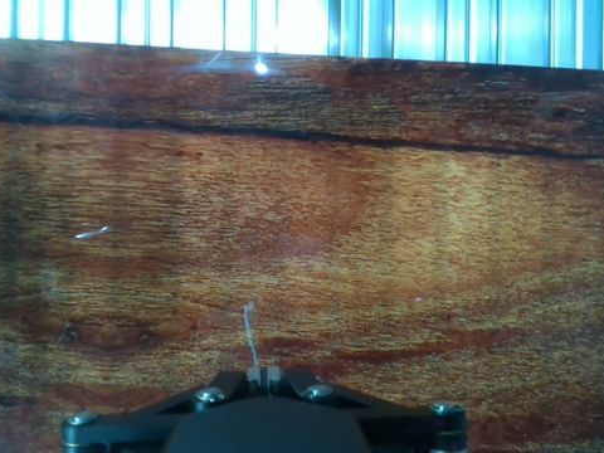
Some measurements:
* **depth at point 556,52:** 16.8 inches.
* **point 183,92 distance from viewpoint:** 16.3 inches.
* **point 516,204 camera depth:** 16.8 inches.
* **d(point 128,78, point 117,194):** 3.4 inches.
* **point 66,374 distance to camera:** 16.1 inches.
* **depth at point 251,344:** 16.4 inches.
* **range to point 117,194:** 16.2 inches.
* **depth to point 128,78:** 16.2 inches.
